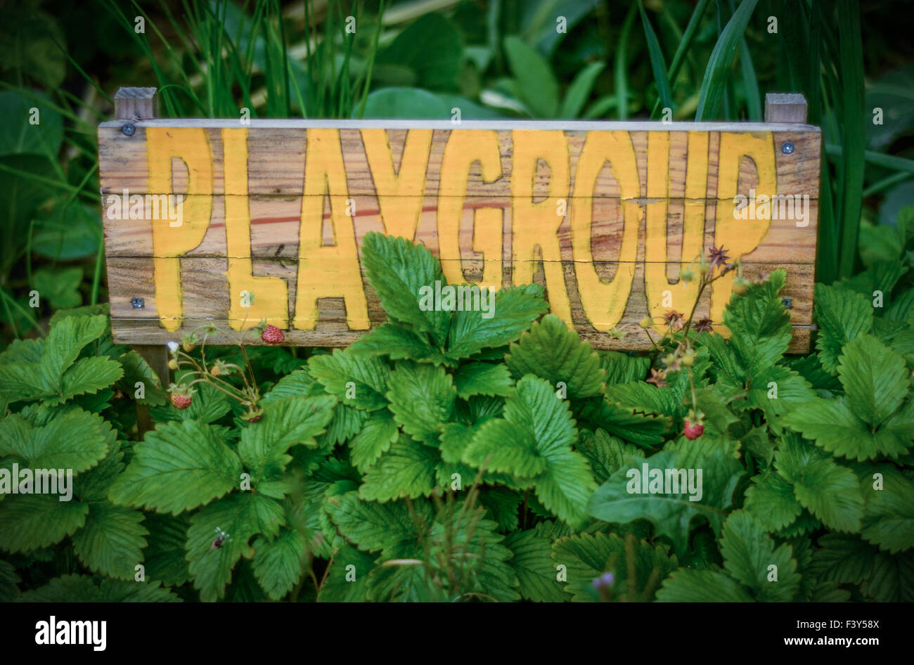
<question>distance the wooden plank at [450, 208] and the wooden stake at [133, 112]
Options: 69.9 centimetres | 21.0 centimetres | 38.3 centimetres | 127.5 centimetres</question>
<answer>21.0 centimetres</answer>
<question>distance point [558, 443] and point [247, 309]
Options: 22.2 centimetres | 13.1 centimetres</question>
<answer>22.2 centimetres</answer>
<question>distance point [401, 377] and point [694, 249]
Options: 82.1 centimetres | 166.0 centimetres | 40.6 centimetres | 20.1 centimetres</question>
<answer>20.1 centimetres</answer>
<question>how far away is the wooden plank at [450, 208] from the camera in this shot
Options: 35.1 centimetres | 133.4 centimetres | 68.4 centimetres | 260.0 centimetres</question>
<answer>68.4 centimetres</answer>
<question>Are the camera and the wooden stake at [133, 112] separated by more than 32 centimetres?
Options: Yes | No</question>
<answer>Yes</answer>
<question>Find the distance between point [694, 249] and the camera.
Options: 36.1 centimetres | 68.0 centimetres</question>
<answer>68.0 centimetres</answer>
